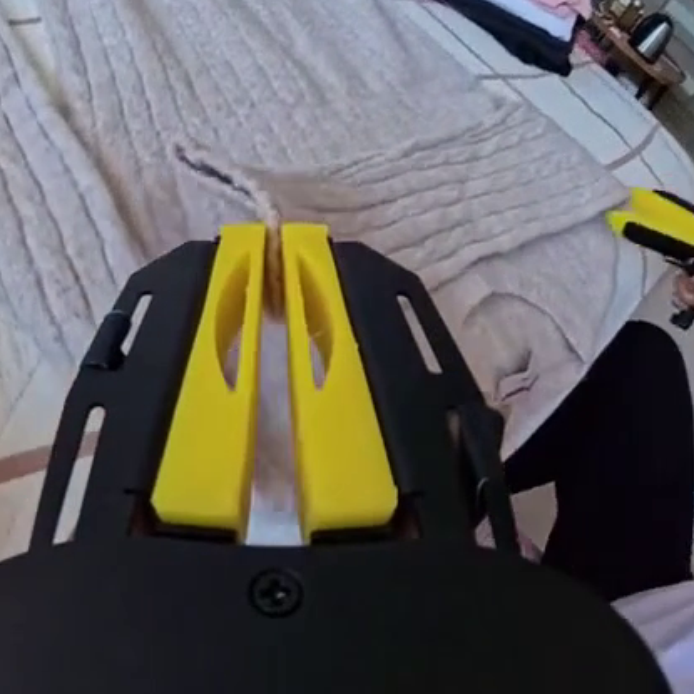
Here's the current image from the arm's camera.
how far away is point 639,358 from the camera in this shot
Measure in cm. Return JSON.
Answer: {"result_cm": 62.1}
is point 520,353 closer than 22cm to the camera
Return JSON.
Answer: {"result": false}
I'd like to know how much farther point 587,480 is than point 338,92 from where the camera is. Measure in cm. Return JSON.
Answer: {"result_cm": 17.0}
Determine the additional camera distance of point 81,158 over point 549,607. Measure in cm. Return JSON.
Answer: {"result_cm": 20.2}
